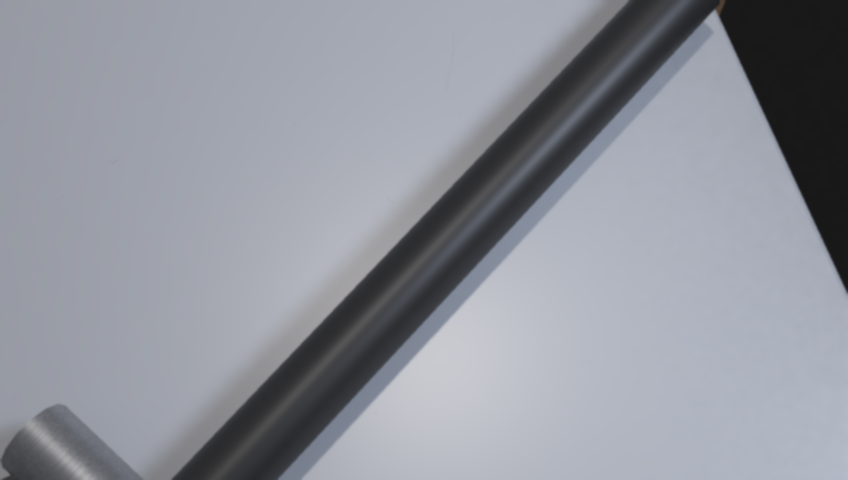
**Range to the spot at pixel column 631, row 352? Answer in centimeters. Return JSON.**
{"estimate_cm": 48.2}

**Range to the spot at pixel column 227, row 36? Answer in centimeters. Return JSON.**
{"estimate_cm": 52.1}

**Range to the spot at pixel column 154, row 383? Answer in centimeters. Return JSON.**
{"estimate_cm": 47.7}

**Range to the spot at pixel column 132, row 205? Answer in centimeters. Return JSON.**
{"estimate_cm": 49.9}

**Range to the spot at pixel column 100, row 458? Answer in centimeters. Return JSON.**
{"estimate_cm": 44.3}

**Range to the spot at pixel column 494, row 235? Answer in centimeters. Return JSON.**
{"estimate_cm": 47.3}

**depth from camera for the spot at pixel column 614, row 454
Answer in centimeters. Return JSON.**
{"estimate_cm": 47.0}

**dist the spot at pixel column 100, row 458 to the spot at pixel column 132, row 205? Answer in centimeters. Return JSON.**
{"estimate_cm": 9.7}

